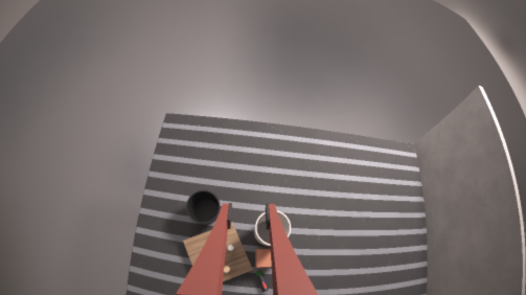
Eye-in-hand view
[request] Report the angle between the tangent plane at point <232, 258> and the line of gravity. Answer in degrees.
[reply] 90
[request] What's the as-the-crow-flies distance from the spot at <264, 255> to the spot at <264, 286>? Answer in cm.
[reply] 7.6
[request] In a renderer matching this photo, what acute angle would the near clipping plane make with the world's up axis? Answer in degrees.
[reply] 63
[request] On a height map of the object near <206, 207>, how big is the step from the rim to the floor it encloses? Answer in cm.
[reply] 5.5
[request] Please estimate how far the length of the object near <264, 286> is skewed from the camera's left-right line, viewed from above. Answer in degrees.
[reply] 70
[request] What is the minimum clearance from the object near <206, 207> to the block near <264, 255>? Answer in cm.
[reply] 11.0
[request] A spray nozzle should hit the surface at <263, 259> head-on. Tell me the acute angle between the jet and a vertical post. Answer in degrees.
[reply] 0
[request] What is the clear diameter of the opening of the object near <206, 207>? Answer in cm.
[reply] 7.0
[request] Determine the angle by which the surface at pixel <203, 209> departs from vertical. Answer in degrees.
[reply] 90
